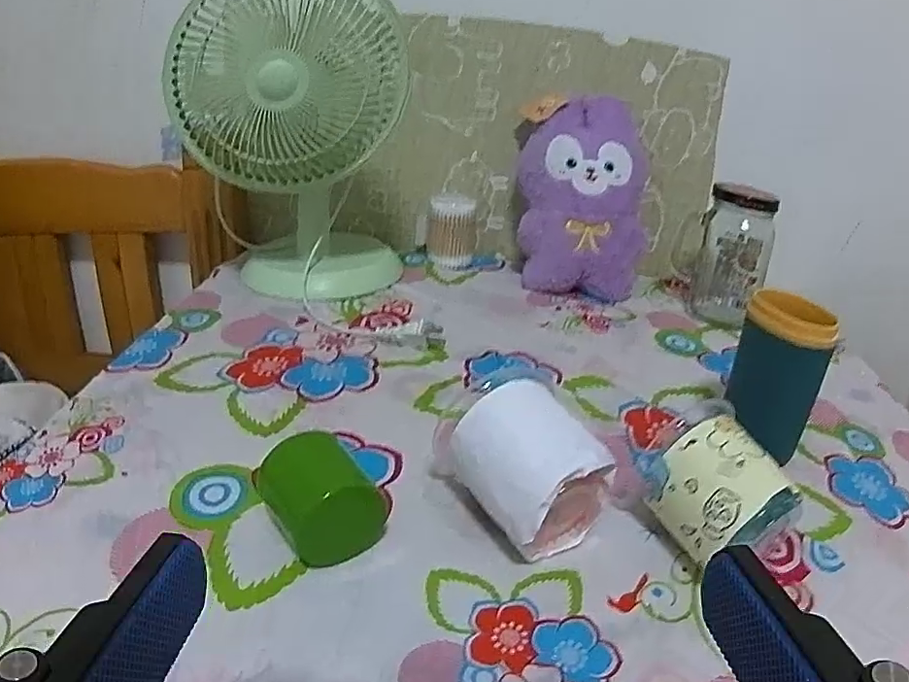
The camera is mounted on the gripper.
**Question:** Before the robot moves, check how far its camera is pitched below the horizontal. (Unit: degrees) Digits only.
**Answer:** 26

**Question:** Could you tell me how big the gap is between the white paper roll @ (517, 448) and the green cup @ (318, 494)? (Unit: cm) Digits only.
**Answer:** 4

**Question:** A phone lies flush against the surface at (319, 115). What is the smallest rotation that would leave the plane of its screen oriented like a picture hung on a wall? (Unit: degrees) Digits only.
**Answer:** 10

